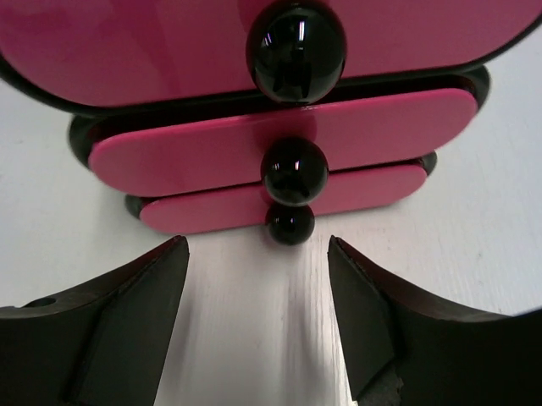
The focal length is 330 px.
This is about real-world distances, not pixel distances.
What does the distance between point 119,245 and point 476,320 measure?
22.7 centimetres

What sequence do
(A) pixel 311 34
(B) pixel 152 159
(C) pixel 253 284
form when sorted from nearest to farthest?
(A) pixel 311 34 → (B) pixel 152 159 → (C) pixel 253 284

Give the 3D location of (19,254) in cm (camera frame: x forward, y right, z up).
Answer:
(23.3, -17.9, -3.3)

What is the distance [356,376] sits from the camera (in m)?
0.10

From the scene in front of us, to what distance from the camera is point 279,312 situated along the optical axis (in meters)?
0.21

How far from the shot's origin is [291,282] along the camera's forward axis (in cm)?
22.0

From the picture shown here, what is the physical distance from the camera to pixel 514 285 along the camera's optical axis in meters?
0.22

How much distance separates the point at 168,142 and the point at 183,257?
50 mm

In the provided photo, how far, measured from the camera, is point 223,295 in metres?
0.22

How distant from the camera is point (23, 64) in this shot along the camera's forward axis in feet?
0.34

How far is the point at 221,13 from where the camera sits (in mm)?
99

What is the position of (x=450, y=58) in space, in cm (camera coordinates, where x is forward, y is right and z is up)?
(12.6, 6.9, 5.7)

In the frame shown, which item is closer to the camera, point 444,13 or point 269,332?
point 444,13

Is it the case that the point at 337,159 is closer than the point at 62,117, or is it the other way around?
the point at 337,159

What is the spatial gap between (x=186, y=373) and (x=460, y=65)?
0.695 ft

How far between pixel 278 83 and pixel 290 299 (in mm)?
153

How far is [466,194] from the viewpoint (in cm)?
24.5
